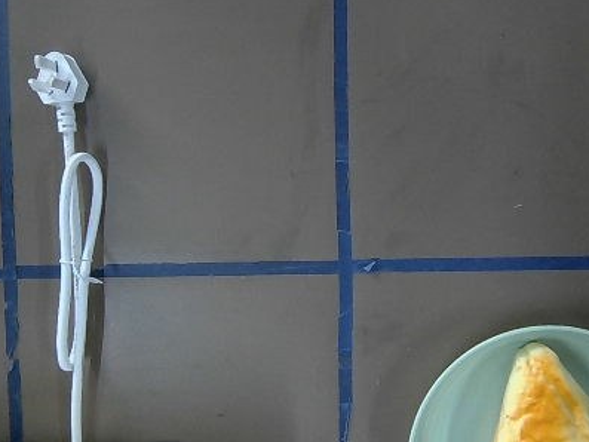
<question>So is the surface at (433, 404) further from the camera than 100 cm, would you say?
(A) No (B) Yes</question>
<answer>A</answer>
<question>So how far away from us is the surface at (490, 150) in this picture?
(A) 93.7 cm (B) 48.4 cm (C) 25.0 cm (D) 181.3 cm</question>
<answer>B</answer>
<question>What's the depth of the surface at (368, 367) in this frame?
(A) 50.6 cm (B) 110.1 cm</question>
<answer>A</answer>
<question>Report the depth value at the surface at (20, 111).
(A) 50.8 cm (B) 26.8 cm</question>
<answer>A</answer>
